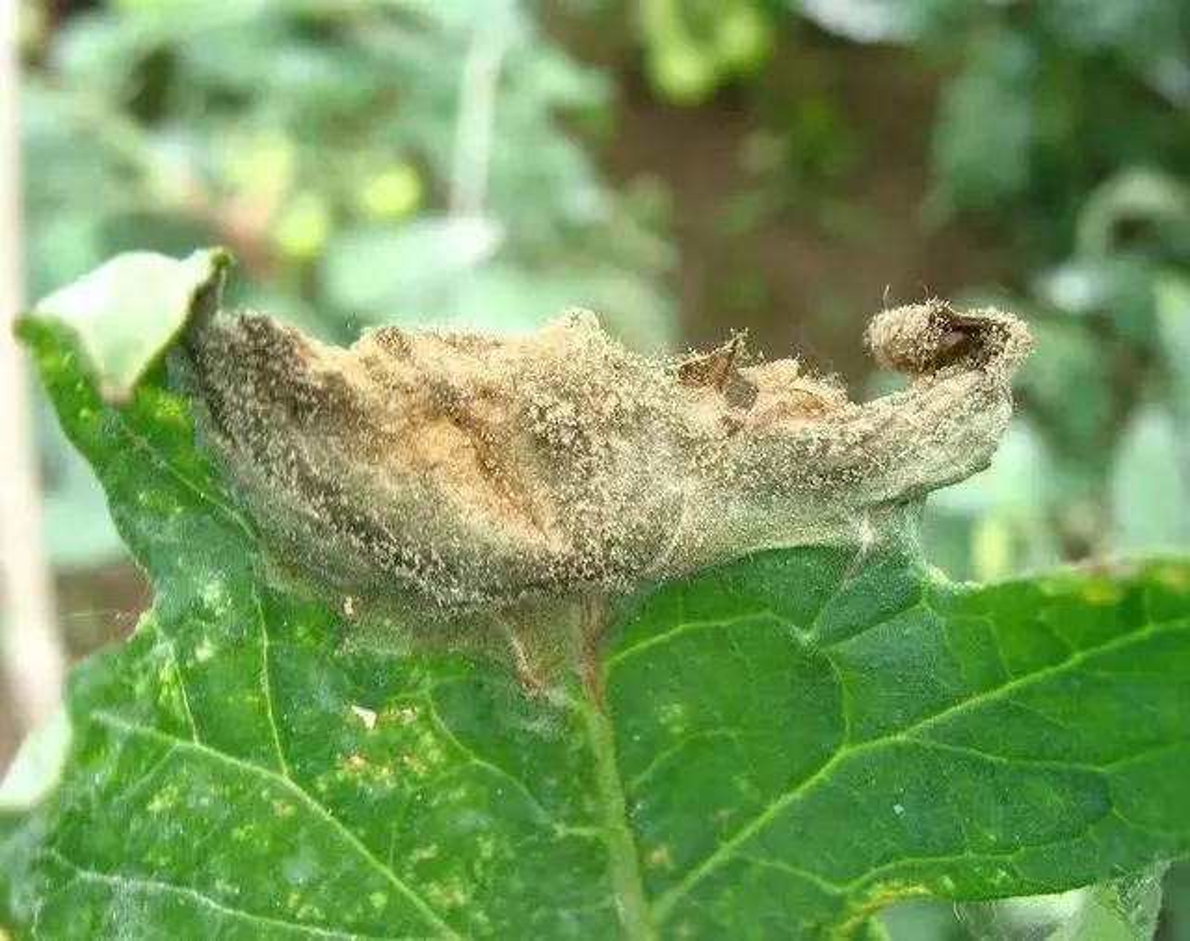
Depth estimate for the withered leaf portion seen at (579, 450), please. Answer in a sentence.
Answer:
Relative to the camera, the withered leaf portion seen at (579, 450) sits at a depth of 5 in.
